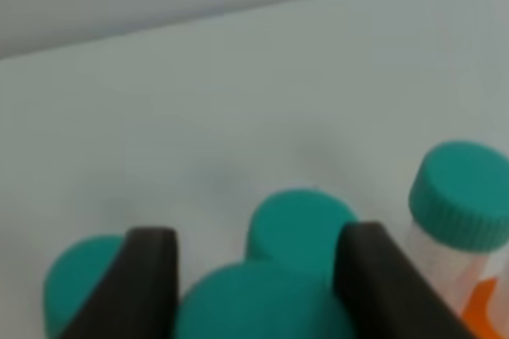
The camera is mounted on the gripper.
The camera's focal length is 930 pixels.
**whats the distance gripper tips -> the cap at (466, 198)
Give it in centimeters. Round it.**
5

